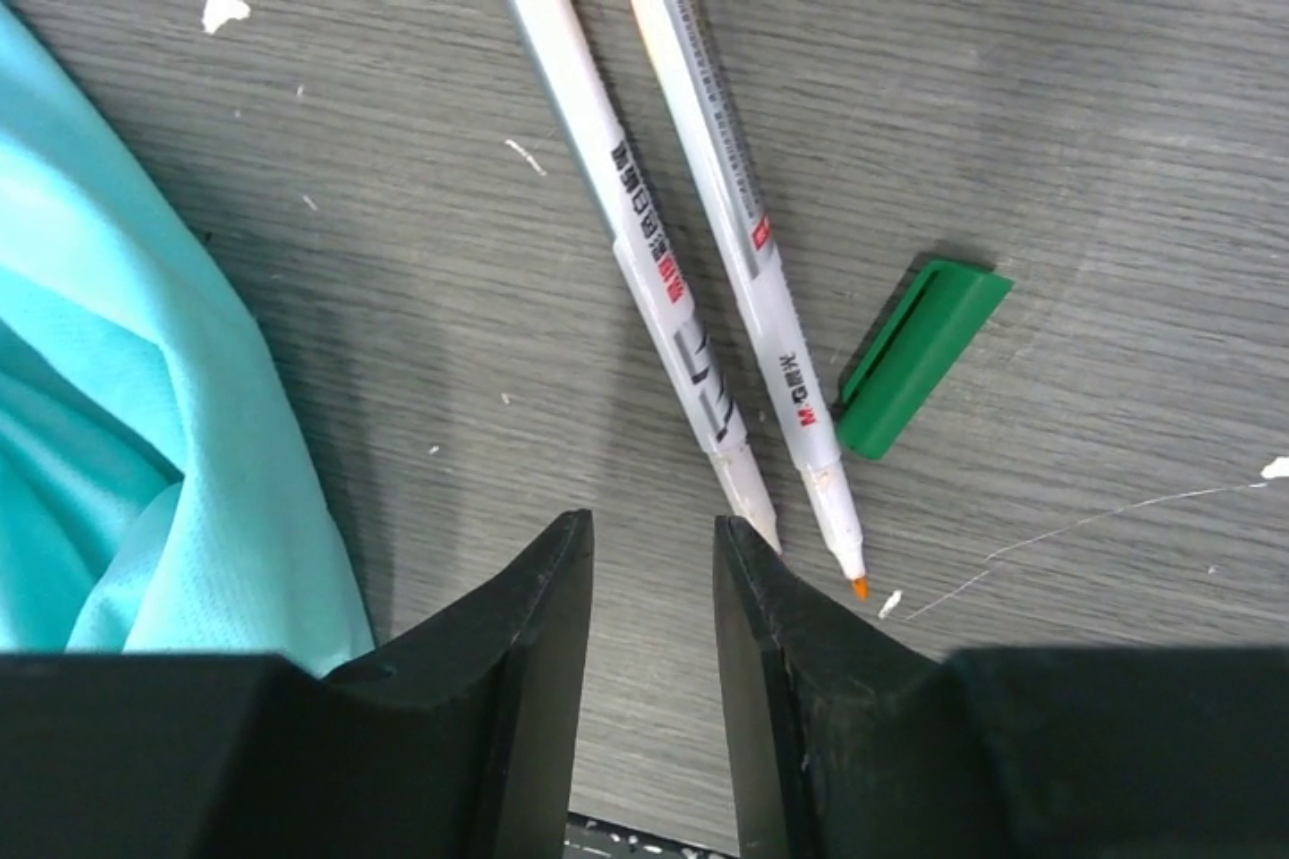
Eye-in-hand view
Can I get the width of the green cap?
About 0.015 metres
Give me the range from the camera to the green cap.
About 0.138 metres
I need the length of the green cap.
About 0.041 metres
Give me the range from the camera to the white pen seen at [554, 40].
About 0.132 metres
